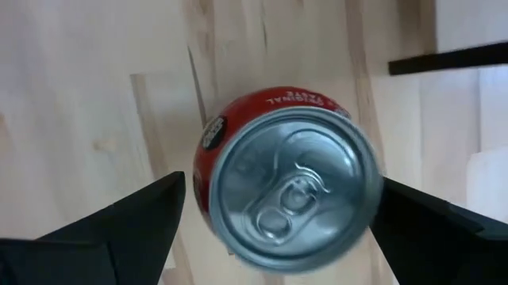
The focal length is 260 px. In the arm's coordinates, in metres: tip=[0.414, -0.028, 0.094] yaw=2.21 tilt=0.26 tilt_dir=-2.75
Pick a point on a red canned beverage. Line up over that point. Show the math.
Red canned beverage: pixel (290, 186)
Going straight down, the gripper lands at: (276, 184)
Error right in the image ~ 0.000 m
Error up in the image ~ 0.007 m
Image right, in the arm's axes = (cos(yaw), sin(yaw)) = (cos(2.21), sin(2.21)) = (-0.597, 0.803)
Image up, in the arm's axes = (-sin(yaw), cos(yaw)) = (-0.803, -0.597)
Move = error right * image right + error up * image up = 0.000 * (-0.597, 0.803) + 0.007 * (-0.803, -0.597) = (-0.006, -0.004) m
Goal = tip + move = (0.414, -0.028) + (-0.006, -0.004) = (0.408, -0.032) m
Length of the move = sqrt((-0.006)**2 + (-0.004)**2) = 0.007 m
Lined up to begin with (within 0.02 m)? 0.007 < 0.02, so yes
